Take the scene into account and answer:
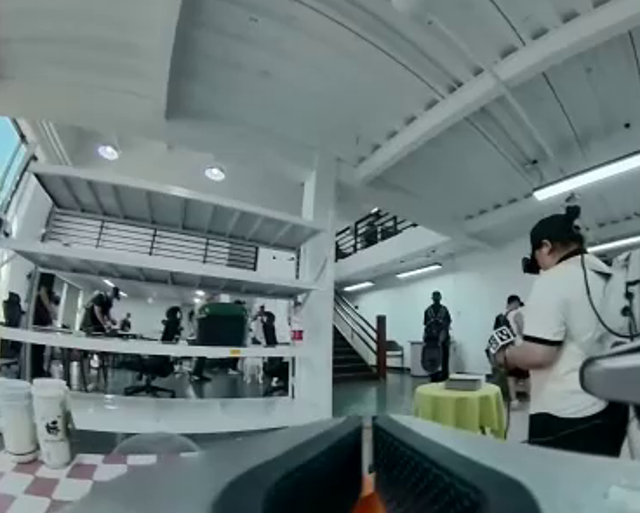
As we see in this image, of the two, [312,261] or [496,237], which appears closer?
[312,261]

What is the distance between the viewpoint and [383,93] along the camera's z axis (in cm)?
179.4

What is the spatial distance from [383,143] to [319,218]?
0.925m

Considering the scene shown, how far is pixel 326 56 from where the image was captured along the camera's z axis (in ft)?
5.134

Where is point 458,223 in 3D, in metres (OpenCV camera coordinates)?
(1.953, -0.506, 3.416)

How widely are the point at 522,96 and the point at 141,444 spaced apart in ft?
9.191

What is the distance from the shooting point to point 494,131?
1.901 m

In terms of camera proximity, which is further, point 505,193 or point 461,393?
point 505,193

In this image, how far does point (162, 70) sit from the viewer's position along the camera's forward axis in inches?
58.42

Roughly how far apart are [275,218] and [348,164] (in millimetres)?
1357

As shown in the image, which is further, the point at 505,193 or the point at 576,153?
the point at 505,193

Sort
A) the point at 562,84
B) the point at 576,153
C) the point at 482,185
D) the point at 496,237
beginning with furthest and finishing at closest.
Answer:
the point at 496,237, the point at 482,185, the point at 576,153, the point at 562,84

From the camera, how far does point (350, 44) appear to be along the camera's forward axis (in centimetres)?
145.5

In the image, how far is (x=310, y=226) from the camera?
1782 millimetres

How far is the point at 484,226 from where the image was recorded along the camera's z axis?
3.179 meters

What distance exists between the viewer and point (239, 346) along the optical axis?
1.401 meters

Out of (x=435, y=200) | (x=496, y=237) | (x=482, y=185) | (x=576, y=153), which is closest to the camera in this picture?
(x=576, y=153)

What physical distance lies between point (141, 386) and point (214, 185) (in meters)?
5.078

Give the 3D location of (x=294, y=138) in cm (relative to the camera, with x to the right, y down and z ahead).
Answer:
(-25.1, -109.5, 237.5)

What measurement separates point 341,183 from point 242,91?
1.249 meters

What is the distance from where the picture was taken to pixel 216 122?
2.143 metres

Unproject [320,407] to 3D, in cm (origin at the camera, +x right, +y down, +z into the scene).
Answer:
(-2.0, 107.7, 170.3)

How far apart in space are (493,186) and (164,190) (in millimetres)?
3187
